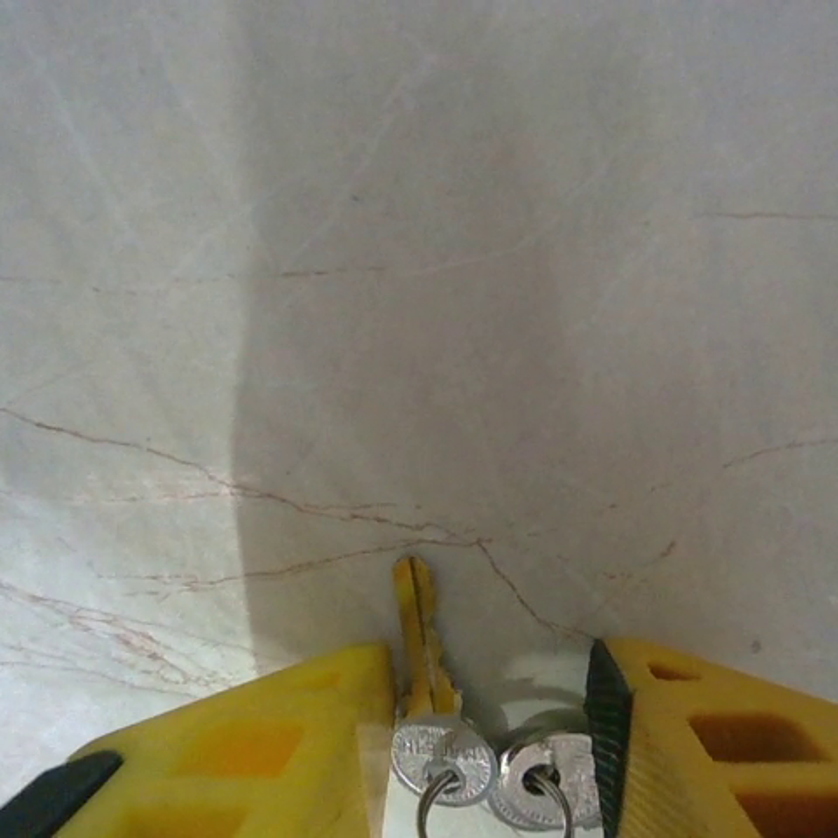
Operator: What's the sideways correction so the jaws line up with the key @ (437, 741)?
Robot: I'd say 0.7 cm to the left.
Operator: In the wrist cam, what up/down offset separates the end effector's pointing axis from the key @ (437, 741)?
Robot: Shift 0.9 cm down to line up.
